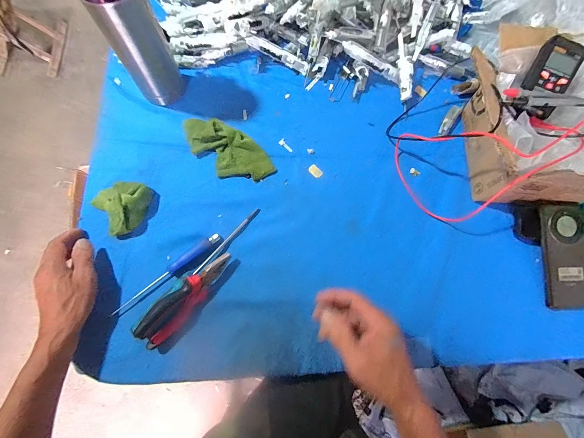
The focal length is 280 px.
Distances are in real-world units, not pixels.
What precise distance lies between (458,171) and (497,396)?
817 millimetres

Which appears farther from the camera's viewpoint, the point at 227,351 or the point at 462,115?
the point at 462,115

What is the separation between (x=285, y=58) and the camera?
0.542m

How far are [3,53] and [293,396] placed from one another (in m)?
1.846

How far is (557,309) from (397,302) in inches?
10.03

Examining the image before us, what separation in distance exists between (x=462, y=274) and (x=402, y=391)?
0.245 meters

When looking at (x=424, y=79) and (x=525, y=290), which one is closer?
(x=525, y=290)

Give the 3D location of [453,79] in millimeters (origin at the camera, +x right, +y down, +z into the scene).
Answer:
(315, -272, 540)

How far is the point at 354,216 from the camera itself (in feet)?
1.552

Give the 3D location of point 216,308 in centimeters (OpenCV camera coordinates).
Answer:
(-11.4, 13.5, 42.0)

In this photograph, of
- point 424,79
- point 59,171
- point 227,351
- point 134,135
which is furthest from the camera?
point 59,171

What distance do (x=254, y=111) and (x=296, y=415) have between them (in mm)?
537

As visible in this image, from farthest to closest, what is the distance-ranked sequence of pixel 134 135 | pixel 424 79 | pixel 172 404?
1. pixel 172 404
2. pixel 424 79
3. pixel 134 135

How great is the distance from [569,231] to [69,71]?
6.056 ft

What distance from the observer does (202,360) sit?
1.329 feet

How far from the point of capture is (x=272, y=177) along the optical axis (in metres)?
0.488

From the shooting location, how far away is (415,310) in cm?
43.2

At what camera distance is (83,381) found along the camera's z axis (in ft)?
3.014

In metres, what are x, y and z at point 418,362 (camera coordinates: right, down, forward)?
(0.189, 0.215, 0.415)

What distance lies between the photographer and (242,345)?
1.347 feet

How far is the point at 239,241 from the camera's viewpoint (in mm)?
453

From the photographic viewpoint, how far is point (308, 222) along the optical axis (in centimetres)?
46.9

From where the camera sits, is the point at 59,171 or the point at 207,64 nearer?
the point at 207,64
